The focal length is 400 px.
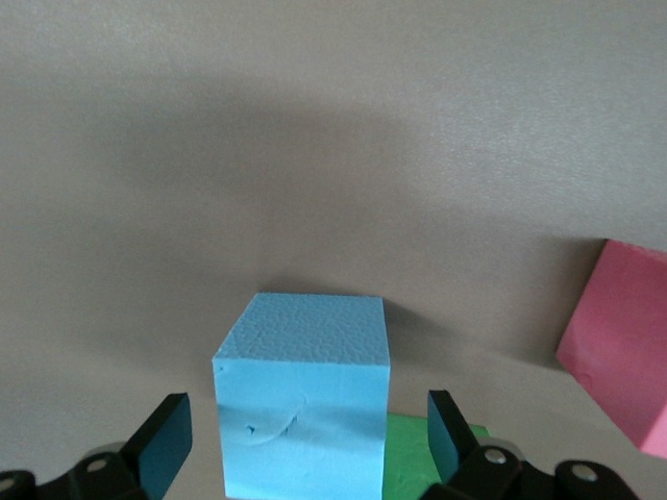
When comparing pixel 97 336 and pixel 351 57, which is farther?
pixel 97 336

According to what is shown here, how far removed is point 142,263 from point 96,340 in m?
0.051

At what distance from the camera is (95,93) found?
0.552 feet

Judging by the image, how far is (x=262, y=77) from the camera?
16.2 centimetres

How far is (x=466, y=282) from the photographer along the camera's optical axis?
0.181 meters

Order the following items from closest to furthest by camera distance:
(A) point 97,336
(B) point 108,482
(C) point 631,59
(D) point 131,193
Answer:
(B) point 108,482
(C) point 631,59
(D) point 131,193
(A) point 97,336

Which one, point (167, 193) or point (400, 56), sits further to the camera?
point (167, 193)

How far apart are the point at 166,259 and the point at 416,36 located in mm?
144

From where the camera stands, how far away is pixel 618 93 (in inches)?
6.10

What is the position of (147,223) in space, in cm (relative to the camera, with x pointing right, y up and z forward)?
(-8.6, 1.3, 18.3)

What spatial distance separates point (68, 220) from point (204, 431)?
127 millimetres

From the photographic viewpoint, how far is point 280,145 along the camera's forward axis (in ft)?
0.556

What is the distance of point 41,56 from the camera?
0.165 metres

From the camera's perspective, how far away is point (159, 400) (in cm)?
21.0

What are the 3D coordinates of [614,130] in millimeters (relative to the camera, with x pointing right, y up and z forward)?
(111, 48, 159)

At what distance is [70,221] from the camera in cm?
18.5

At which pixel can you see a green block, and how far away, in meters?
(417, 453), 0.183 meters

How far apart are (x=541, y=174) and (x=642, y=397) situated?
0.294 ft
